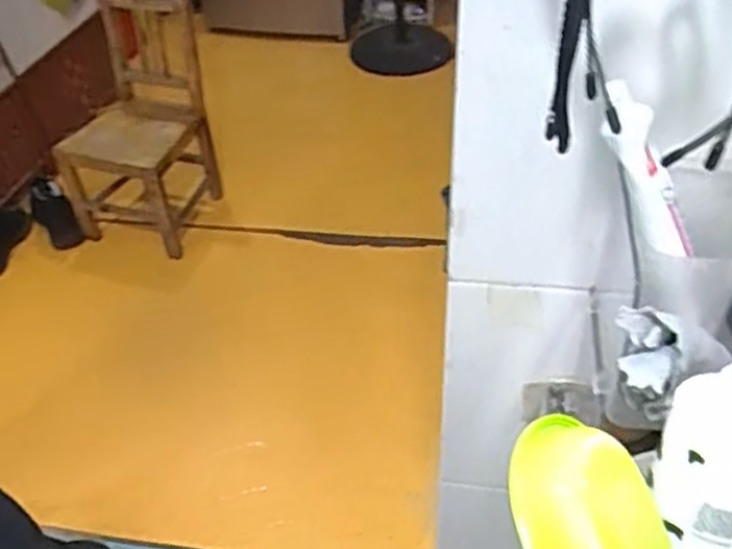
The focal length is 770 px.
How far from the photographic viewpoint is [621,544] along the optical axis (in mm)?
398

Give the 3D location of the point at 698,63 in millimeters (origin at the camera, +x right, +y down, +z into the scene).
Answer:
(216, -137, 502)

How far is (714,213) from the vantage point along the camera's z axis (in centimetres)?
55.5

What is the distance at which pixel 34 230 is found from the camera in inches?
85.78

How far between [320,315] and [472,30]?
1.472 m

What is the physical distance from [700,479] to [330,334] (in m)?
1.531

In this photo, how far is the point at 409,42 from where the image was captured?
8.851 feet

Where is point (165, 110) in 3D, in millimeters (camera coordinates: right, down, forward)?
(-556, -455, 2140)

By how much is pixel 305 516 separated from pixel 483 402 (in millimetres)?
872

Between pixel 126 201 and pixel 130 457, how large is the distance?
705mm

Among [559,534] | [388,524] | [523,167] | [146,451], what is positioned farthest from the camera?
[146,451]

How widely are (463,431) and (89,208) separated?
1614 millimetres

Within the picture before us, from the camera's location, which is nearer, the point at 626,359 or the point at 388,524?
the point at 626,359

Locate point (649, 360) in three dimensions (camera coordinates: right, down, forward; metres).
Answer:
(0.171, 0.052, 0.467)

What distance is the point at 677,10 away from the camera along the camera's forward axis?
18.67 inches

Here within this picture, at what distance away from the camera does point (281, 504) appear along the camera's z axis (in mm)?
1528

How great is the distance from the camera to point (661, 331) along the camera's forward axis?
1.517ft

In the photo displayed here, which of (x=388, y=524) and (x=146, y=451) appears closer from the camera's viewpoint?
(x=388, y=524)

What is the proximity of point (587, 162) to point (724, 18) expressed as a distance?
130 millimetres

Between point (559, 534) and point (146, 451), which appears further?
point (146, 451)

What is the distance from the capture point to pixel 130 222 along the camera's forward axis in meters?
2.162

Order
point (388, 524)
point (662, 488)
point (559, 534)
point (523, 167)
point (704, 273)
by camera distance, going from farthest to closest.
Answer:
1. point (388, 524)
2. point (523, 167)
3. point (704, 273)
4. point (662, 488)
5. point (559, 534)

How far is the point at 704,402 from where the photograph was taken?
41.1 cm
